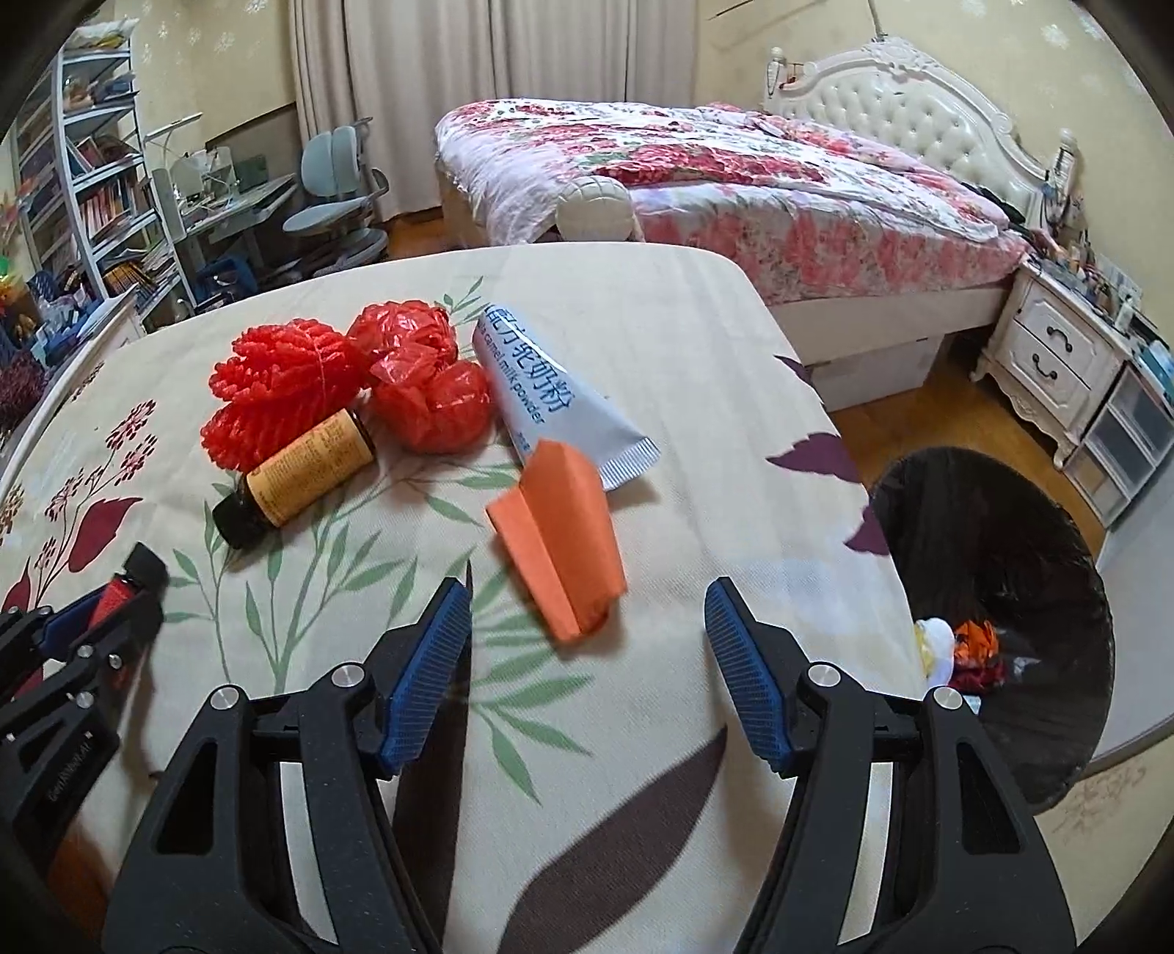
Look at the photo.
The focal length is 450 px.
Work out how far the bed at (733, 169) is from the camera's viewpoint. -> 0.582 m
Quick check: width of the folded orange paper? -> 0.032 m
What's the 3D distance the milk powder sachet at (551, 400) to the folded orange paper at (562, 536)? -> 0.055 m
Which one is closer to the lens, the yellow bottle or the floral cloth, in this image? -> the yellow bottle
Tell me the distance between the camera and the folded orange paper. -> 0.129 m
